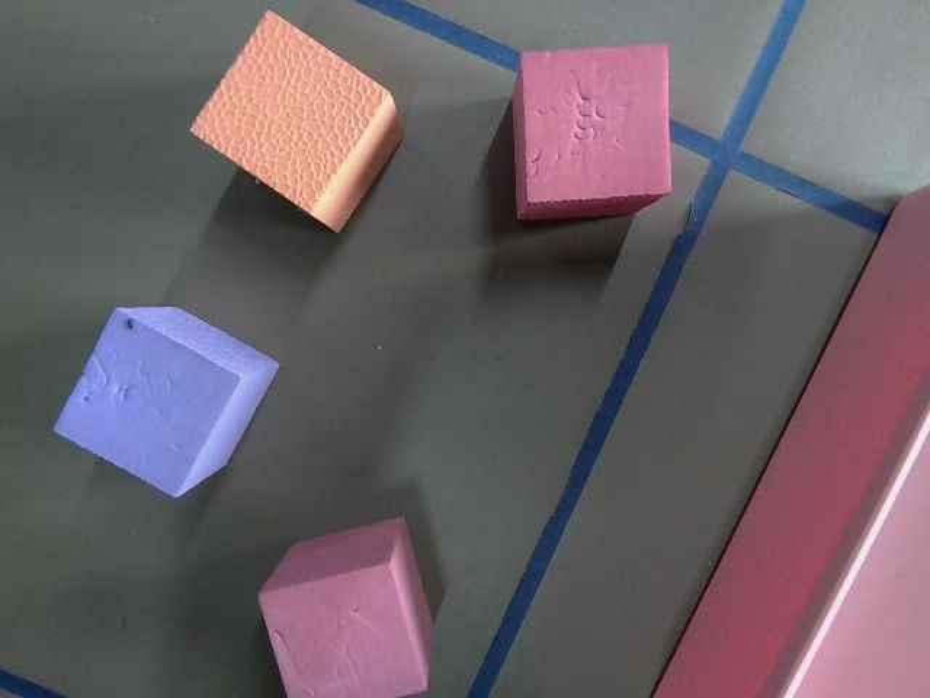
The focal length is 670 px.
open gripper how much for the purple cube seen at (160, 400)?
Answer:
Approx. 77 mm
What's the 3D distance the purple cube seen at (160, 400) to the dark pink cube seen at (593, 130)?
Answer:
Approx. 213 mm
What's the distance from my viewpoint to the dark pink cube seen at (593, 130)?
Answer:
Approx. 277 mm
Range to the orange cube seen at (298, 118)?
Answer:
Approx. 275 mm
